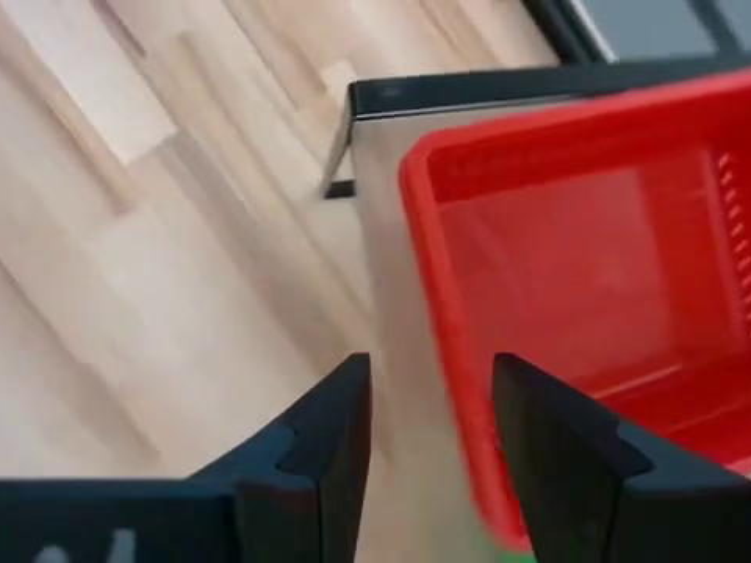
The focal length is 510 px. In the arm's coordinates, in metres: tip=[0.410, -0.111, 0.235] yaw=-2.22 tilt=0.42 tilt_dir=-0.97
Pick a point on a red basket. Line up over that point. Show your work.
Red basket: pixel (645, 266)
Going straight down, the gripper lands at: (357, 324)
Error right in the picture ≈ 0.108 m
Error up in the picture ≈ 0.031 m
Picture right, in the arm's axes = (cos(yaw), sin(yaw)) = (cos(-2.22), sin(-2.22)) = (-0.605, -0.797)
Picture up, in the arm's axes = (-sin(yaw), cos(yaw)) = (0.797, -0.605)
Move = error right * picture right + error up * picture up = 0.108 * (-0.605, -0.797) + 0.031 * (0.797, -0.605) = (-0.041, -0.105) m
Target = tip + move = (0.410, -0.111) + (-0.041, -0.105) = (0.369, -0.216) m
Distance to move = sqrt((-0.041)^2 + (-0.105)^2) = 0.113 m
Already lined up (within 0.02 m)? 0.113 >= 0.02, so no
